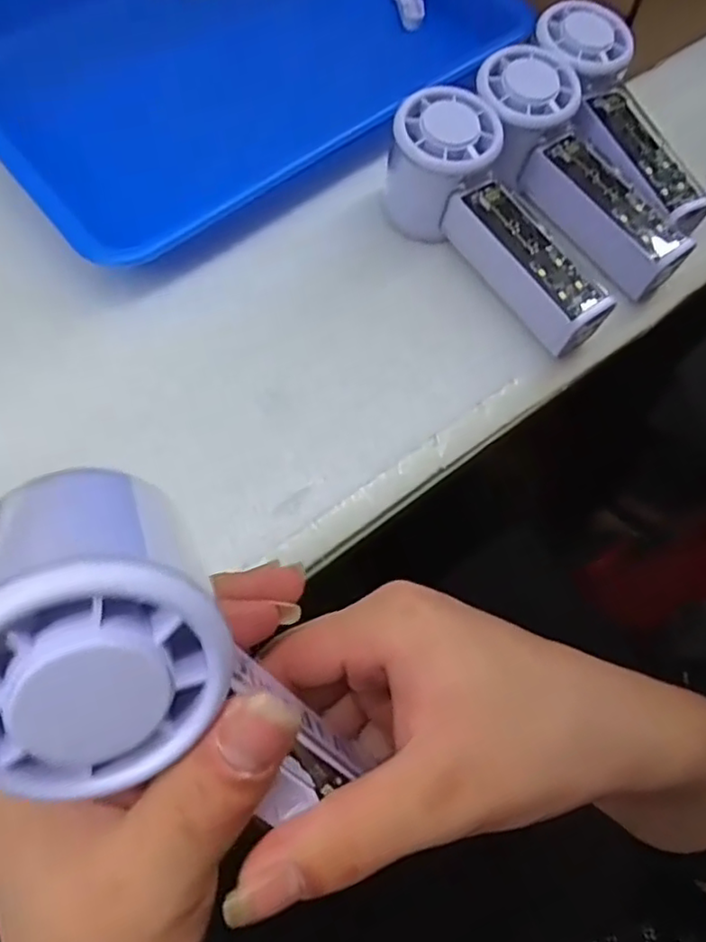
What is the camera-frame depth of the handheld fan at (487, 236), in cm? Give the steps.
Edges: (402, 103), (563, 355)
Physical size parallel to the image plane ≈ 16.1 cm
Size in pixels = sqrt((563 - 402)^2 + (355 - 103)^2) = 299 px
Focal length ≈ 630 px
Distance = focal length * physical size / size in pixels = 630 * 16.1 / 299 = 33.9 cm
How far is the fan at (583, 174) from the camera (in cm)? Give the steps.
Edges: (487, 58), (653, 291)
Physical size parallel to the image plane ≈ 16.2 cm
Size in pixels = sqrt((653 - 487)^2 + (291 - 58)^2) = 286 px
Distance = focal length * physical size / size in pixels = 630 * 16.2 / 286 = 35.7 cm
